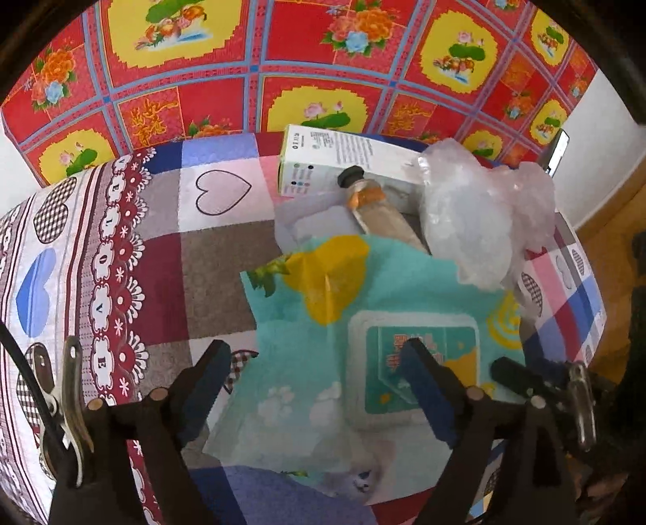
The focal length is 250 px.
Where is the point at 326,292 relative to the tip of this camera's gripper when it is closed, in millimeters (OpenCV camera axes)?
(7, -27, -20)

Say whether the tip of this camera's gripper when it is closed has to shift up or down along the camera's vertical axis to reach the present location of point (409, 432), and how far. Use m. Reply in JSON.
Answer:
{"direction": "down", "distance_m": 0.050}

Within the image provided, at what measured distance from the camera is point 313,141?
0.558 ft

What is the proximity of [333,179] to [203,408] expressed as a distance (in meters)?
0.165

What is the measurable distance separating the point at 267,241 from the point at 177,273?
0.067 metres

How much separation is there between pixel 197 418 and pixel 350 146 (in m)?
0.198

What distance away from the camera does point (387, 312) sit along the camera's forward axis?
12.2 centimetres

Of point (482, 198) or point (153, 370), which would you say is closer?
point (153, 370)

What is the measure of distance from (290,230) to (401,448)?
5.75 inches

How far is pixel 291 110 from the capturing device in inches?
8.54

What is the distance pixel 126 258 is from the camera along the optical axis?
14.5cm

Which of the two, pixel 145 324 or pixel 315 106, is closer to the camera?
pixel 145 324

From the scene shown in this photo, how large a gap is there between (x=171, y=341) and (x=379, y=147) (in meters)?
0.212

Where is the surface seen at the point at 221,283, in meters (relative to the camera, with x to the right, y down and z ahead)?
(-0.059, 0.005, 0.151)

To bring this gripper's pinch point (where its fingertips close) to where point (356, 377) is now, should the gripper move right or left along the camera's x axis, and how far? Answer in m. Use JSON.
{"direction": "right", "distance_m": 0.021}

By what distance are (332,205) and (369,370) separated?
4.13 inches

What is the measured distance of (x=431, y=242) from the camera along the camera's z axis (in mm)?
170

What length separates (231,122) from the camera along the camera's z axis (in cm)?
21.3

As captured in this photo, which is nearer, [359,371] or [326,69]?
[359,371]

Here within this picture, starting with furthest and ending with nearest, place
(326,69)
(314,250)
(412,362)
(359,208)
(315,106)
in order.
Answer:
(315,106) → (326,69) → (359,208) → (314,250) → (412,362)

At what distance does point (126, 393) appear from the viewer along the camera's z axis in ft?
0.354

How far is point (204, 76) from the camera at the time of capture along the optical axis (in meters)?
0.153

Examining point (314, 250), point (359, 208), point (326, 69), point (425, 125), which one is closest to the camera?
point (314, 250)

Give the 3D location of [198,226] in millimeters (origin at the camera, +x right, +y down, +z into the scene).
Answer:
(-84, -37, 166)

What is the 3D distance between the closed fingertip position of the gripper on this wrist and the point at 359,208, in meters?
0.086

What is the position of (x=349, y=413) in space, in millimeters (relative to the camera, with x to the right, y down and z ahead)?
(17, 64, 102)

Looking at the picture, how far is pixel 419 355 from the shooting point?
89mm
